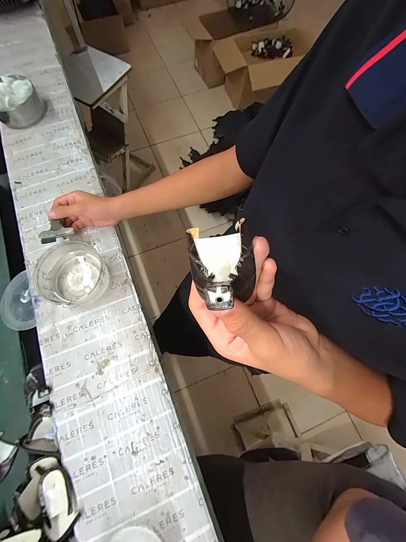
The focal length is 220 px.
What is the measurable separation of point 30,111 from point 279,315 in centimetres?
74.8

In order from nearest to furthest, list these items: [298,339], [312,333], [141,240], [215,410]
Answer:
[298,339] < [312,333] < [215,410] < [141,240]

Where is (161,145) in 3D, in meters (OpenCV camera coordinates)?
(-0.324, -0.971, 1.661)

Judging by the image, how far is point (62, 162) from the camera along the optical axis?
1.708 ft

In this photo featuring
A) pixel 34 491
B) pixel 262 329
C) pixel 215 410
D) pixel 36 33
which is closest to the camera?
pixel 262 329

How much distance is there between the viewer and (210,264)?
0.162 m

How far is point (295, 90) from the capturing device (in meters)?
0.247

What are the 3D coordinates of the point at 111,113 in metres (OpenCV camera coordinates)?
(-0.464, -0.800, 1.074)

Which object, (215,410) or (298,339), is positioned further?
(215,410)

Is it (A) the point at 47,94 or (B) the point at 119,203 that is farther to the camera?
(A) the point at 47,94

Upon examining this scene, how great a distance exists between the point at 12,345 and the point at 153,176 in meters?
1.448

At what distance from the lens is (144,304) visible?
1.258 metres

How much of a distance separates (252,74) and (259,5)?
2.341 ft

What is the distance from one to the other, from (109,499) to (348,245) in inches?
19.40

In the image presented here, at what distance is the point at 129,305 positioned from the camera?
0.431 m

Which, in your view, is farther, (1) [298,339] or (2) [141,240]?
(2) [141,240]

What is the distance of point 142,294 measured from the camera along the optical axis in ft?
4.180

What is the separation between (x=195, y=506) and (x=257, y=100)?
2080mm

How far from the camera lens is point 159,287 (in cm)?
131.3

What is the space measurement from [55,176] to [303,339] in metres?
0.617

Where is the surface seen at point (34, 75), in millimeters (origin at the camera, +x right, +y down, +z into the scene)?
(-488, -564, 604)

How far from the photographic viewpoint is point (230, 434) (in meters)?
1.094

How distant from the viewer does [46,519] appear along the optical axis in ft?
1.096
